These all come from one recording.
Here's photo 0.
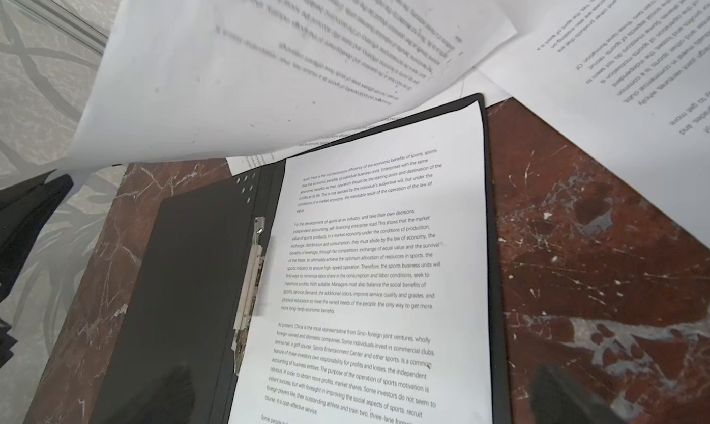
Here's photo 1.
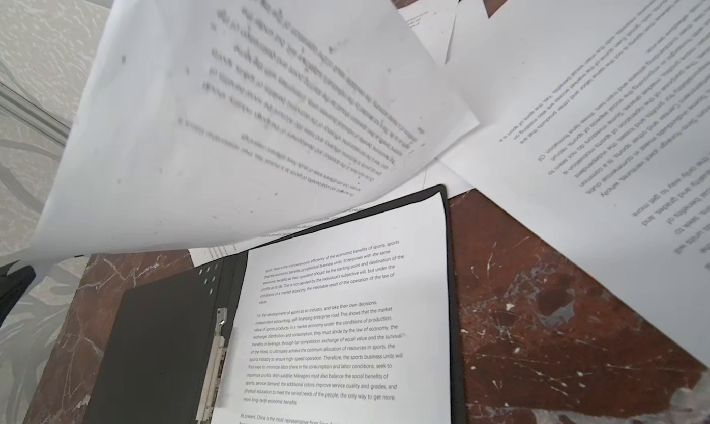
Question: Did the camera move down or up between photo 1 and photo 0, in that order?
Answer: down

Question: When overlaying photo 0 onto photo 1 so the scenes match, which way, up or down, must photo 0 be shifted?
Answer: down

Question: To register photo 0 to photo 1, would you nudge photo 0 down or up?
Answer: down

